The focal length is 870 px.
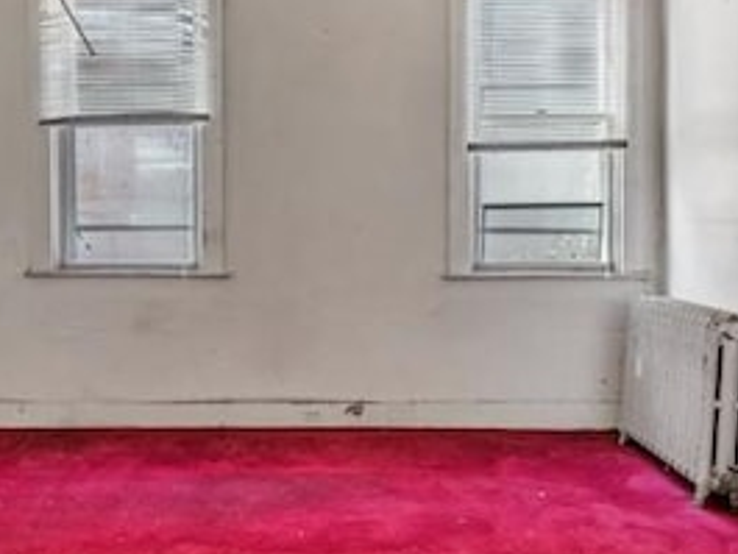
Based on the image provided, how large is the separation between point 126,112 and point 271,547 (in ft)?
7.43

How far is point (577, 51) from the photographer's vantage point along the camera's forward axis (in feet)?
14.1

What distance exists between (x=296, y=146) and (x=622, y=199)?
64.5 inches

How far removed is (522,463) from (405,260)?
110 cm

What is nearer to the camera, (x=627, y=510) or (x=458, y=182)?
(x=627, y=510)

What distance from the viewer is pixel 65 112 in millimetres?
4170

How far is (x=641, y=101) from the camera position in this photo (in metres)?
4.30

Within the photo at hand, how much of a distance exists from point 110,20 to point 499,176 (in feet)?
6.83

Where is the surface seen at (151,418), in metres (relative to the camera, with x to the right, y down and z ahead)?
(-1.08, 0.69, 4.31)

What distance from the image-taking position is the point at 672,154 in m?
4.19

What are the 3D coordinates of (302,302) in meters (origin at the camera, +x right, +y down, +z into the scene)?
(-0.34, 0.11, 4.30)

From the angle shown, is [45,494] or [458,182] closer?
[45,494]

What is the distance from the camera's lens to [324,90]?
4218 mm

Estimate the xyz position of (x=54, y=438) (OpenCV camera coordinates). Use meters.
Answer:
(-1.50, 0.75, 4.13)

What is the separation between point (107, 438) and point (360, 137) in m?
1.88

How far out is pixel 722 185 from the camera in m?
3.62

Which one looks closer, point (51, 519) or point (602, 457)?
point (51, 519)

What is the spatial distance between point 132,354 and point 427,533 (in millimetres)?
1896

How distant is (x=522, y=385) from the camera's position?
439cm

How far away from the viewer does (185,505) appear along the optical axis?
3303 mm

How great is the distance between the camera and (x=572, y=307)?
438cm
